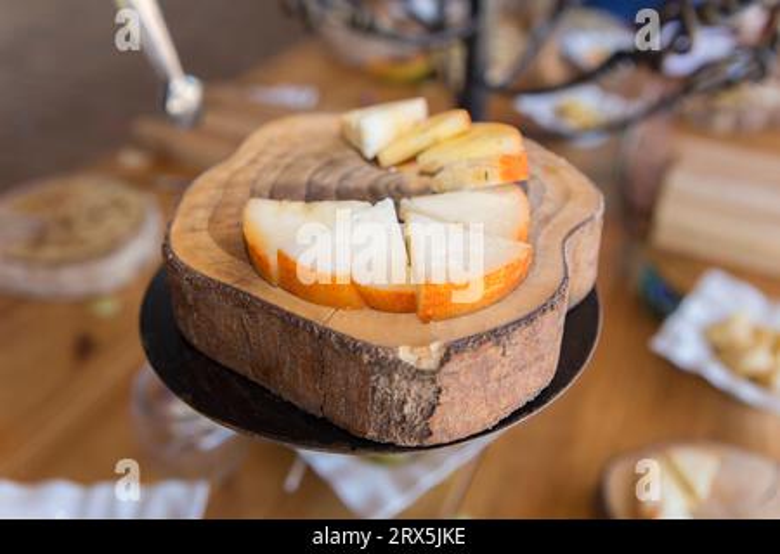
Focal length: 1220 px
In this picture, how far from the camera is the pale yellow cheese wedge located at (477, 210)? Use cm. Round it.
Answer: 76
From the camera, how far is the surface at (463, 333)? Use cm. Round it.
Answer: 69
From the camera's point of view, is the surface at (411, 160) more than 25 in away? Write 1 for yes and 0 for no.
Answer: 1
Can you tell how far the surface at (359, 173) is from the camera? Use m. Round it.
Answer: 0.82
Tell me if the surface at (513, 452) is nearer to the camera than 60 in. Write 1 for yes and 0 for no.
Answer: 1
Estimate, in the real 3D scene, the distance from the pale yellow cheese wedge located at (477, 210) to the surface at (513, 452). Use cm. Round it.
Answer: 29
